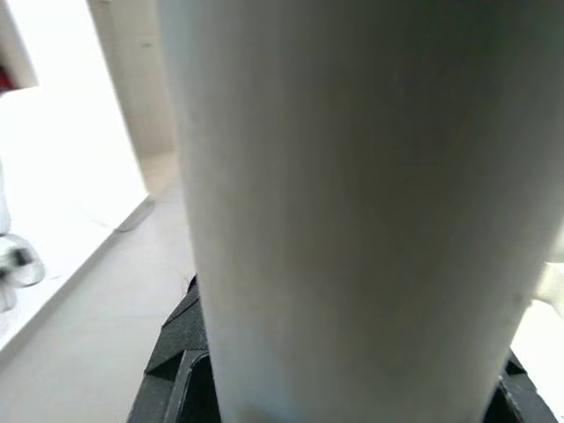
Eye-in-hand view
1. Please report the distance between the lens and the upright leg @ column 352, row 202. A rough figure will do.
Estimated at 5 centimeters.
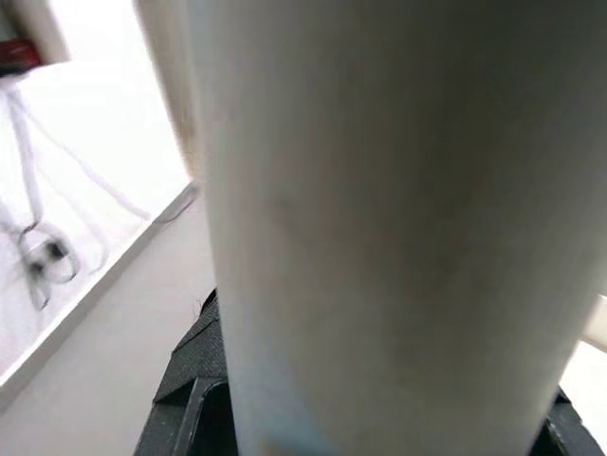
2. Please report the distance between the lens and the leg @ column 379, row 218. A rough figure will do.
Estimated at 4 centimeters.
